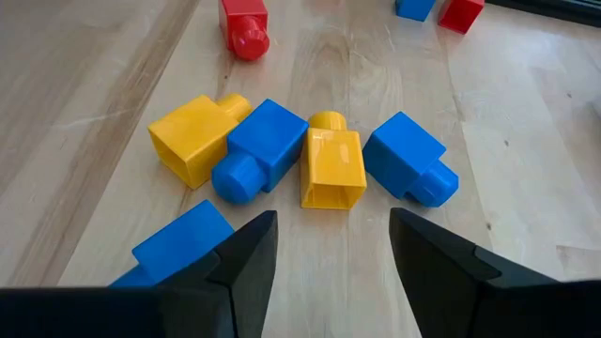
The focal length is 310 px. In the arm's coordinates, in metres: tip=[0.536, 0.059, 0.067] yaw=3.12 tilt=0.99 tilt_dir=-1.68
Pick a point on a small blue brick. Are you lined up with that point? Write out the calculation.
Small blue brick: at (404, 151)
Where the gripper would land if lowered vertically: (306, 276)
Gap right in the image: about 0.054 m
Gap up in the image: about 0.064 m
Image right, in the arm's axes = (cos(yaw), sin(yaw)) = (cos(3.12), sin(3.12)) = (-1.000, 0.022)
Image up, in the arm's axes = (-sin(yaw), cos(yaw)) = (-0.022, -1.000)
Move = gap right * image right + gap up * image up = 0.054 * (-1.000, 0.022) + 0.064 * (-0.022, -1.000) = (-0.055, -0.063) m
New position = tip + move = (0.536, 0.059) + (-0.055, -0.063) = (0.481, -0.004) m
Distance to move = sqrt((-0.055)^2 + (-0.063)^2) = 0.084 m
Lined up (within 0.02 m)? 0.084 >= 0.02, so no
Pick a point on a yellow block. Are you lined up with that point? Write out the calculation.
Yellow block: at (189, 134)
Where the gripper would land if lowered vertically: (306, 276)
Gap right in the image: about -0.067 m
Gap up in the image: about 0.060 m
Image right, in the arm's axes = (cos(yaw), sin(yaw)) = (cos(3.12), sin(3.12)) = (-1.000, 0.022)
Image up, in the arm's axes = (-sin(yaw), cos(yaw)) = (-0.022, -1.000)
Move = gap right * image right + gap up * image up = -0.067 * (-1.000, 0.022) + 0.060 * (-0.022, -1.000) = (0.066, -0.061) m
New position = tip + move = (0.536, 0.059) + (0.066, -0.061) = (0.602, -0.002) m
Distance to move = sqrt(0.066^2 + (-0.061)^2) = 0.090 m
Lined up (within 0.02 m)? 0.090 >= 0.02, so no
